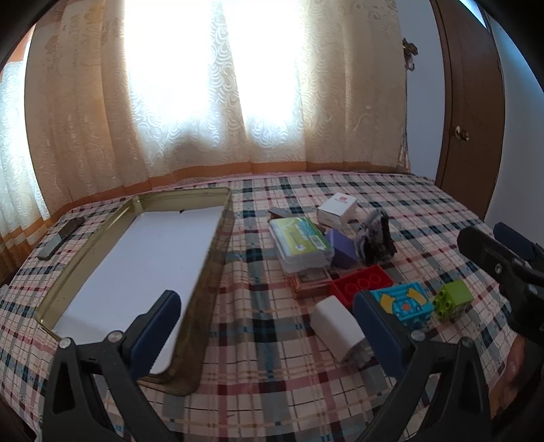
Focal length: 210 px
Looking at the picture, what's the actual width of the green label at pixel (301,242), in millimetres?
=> Around 53 millimetres
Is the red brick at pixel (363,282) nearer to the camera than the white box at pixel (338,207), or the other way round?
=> The red brick
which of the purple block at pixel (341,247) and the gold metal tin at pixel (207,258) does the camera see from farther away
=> The purple block
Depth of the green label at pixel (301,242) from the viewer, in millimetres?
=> Around 209 millimetres
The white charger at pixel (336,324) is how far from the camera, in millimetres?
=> Around 139 millimetres
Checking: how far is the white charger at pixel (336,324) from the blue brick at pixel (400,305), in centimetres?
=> Around 6.7 centimetres
